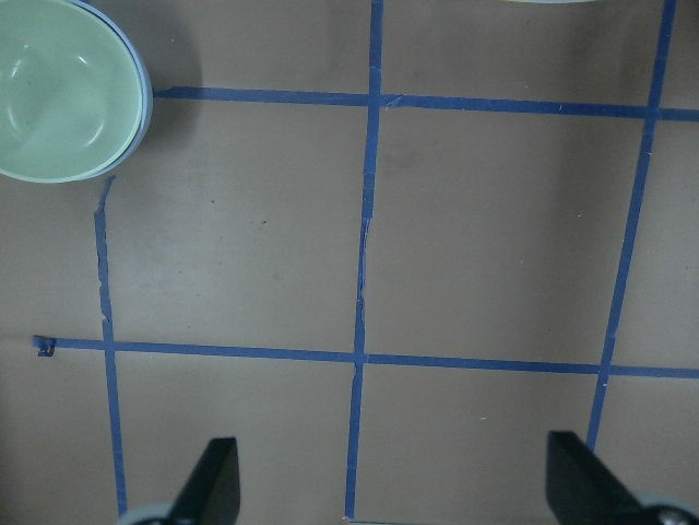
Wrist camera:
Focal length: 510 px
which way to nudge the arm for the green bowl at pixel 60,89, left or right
left
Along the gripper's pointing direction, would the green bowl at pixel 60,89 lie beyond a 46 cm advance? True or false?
False.
